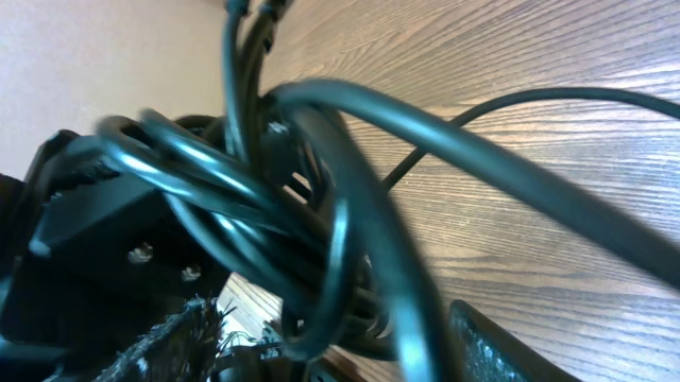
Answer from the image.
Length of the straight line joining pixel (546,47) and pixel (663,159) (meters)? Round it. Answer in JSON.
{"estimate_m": 0.14}
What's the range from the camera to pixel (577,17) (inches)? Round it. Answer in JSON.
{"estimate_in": 12}
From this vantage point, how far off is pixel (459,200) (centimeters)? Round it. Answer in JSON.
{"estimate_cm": 37}
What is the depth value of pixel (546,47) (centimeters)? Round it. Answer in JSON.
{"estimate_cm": 32}
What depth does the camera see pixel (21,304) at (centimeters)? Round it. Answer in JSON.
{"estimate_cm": 9}
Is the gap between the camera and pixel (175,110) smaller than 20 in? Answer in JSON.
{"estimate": false}
